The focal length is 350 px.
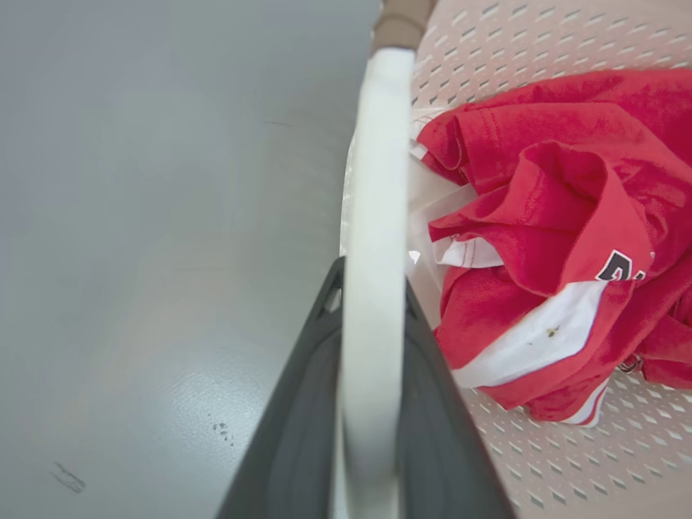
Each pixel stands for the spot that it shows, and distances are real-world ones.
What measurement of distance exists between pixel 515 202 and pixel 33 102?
9.68 inches

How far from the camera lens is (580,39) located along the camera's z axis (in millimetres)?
135

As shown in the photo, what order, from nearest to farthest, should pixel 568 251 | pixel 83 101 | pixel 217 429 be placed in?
pixel 568 251
pixel 83 101
pixel 217 429

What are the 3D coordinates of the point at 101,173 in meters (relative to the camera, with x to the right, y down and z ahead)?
(-0.135, -0.047, 0.192)

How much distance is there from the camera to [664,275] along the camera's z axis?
173 mm

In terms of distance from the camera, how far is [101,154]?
191 mm

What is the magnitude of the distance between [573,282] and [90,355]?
0.842 ft

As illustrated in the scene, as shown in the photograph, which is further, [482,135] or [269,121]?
[269,121]

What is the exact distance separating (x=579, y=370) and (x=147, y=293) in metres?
0.24

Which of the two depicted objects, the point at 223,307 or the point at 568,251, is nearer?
the point at 568,251

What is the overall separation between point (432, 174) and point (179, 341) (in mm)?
179

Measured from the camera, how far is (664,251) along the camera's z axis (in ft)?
0.56

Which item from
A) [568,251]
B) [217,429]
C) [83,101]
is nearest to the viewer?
[568,251]

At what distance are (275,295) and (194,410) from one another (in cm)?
8.9

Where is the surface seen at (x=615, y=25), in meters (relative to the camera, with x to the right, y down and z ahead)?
(0.103, -0.090, 0.125)

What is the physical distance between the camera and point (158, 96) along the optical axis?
0.19 m

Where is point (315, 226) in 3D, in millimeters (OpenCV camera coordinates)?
(-19, -21, 222)

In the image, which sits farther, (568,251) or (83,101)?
(83,101)

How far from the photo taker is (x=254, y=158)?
20.9 centimetres

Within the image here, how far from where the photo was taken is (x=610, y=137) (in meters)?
0.15

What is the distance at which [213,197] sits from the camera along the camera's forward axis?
0.21 metres

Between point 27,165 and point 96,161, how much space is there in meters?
0.04

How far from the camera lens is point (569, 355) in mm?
167
